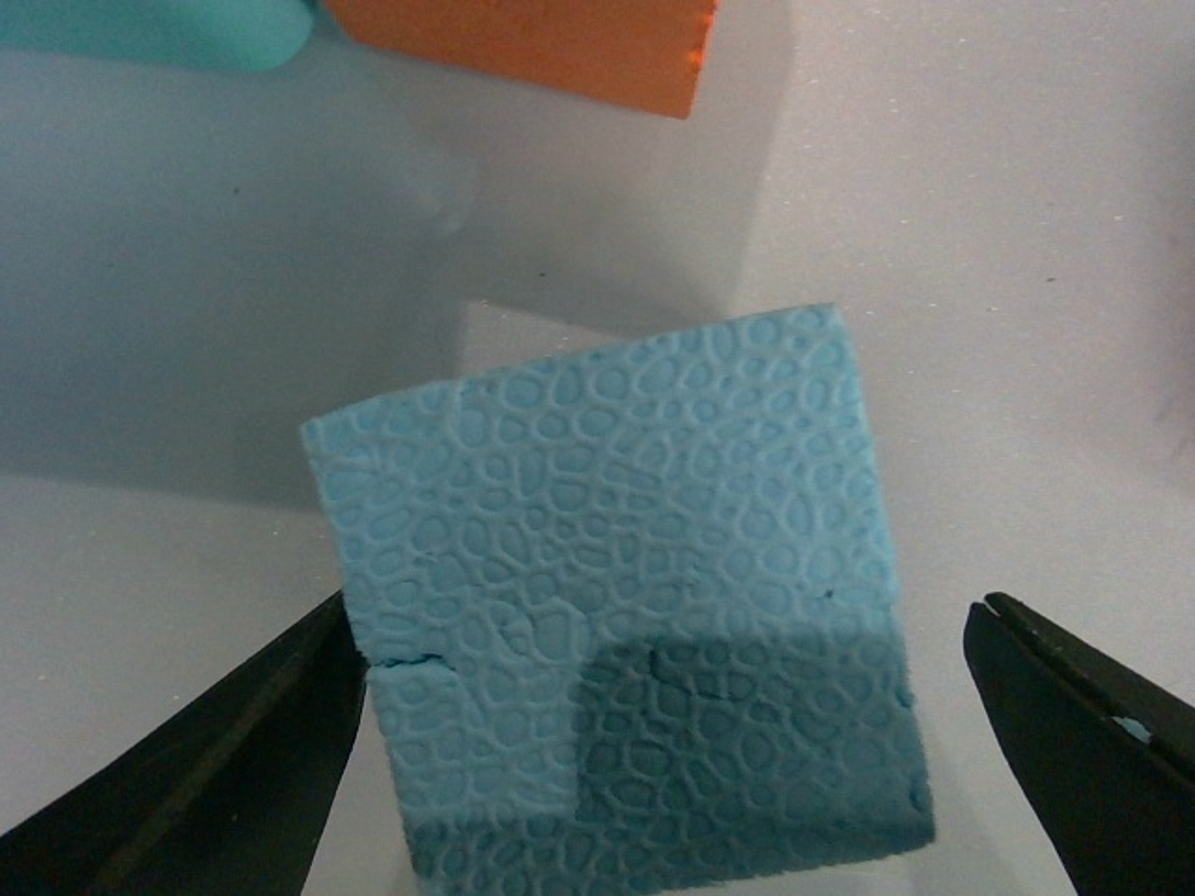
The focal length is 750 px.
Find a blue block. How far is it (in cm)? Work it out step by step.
Position in the image: (607, 600)
Edges: (369, 680), (893, 570)
Apparent span = √((893 - 369)² + (680 - 570)²) = 535 px
Physical span ≈ 5.5 cm
Depth = focal length · physical span / apparent span = 750 · 5.5 / 535 = 7.7 cm
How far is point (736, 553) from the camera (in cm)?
7.6
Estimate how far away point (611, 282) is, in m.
0.137
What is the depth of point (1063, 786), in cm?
8.3
